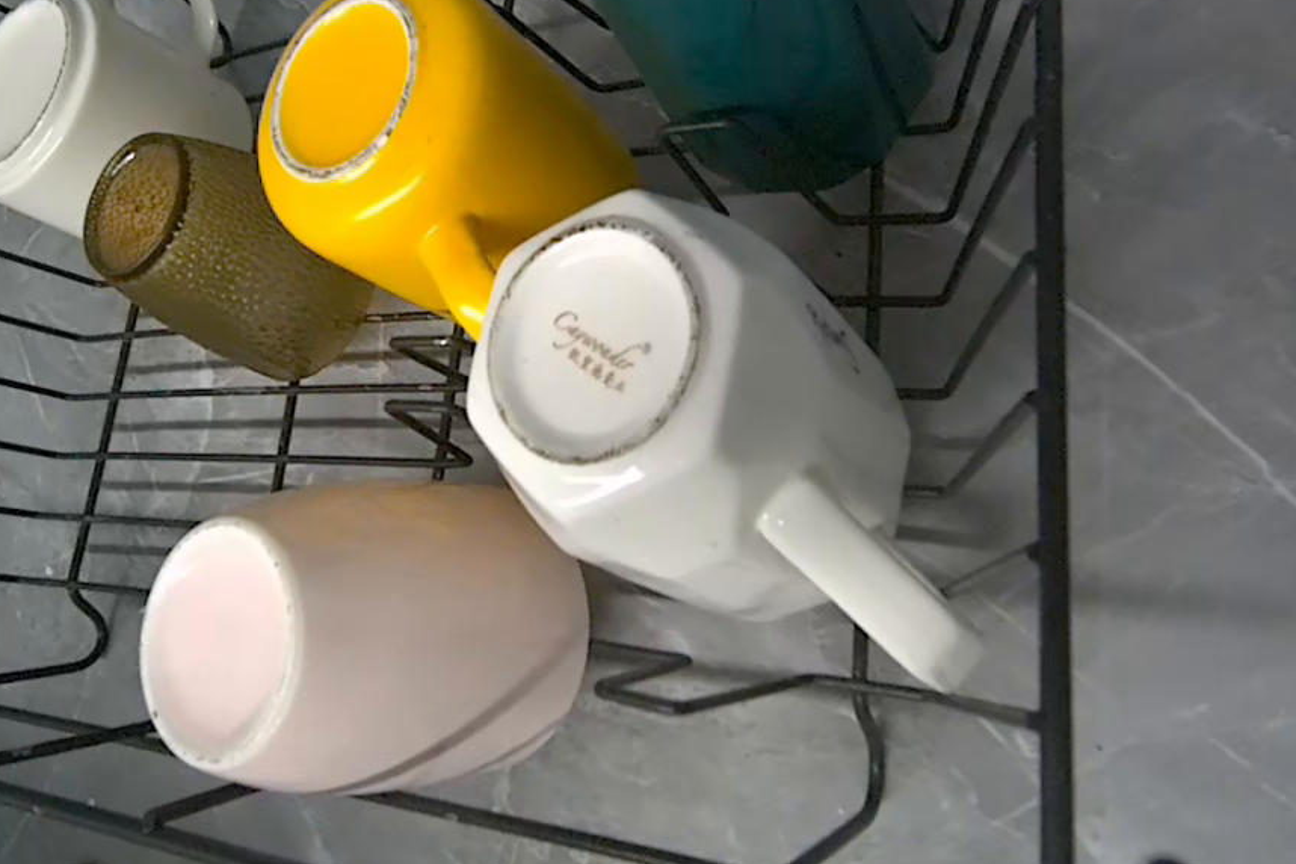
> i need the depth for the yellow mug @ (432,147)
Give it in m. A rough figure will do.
About 0.26 m.
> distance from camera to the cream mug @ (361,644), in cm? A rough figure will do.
About 24 cm from the camera.
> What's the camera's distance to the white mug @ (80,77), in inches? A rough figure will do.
Somewhere near 15 in.
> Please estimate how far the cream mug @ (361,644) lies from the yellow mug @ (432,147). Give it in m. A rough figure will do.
0.11 m
